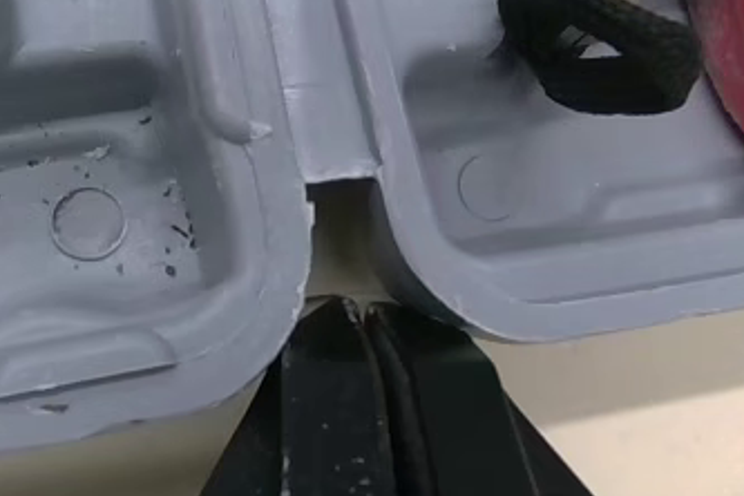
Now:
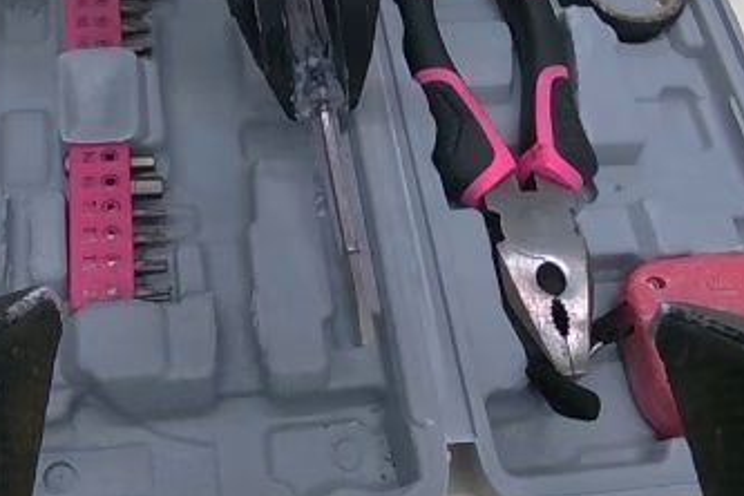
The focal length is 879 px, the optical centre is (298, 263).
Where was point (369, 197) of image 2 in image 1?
out of view
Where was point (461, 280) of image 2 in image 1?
out of view
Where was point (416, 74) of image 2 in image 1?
out of view
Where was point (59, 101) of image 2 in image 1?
out of view
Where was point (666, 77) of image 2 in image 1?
out of view
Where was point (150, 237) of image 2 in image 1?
out of view
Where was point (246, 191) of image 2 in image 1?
out of view
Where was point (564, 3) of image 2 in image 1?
out of view
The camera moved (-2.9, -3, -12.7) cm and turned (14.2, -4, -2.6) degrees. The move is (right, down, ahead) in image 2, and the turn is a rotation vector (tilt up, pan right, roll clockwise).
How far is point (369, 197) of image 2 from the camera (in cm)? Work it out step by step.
Same point in image 1: out of view, so can't triangulate
Depth ≈ 23.7 cm
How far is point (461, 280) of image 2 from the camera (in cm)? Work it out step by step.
Same point in image 1: out of view, so can't triangulate
Depth ≈ 23.5 cm
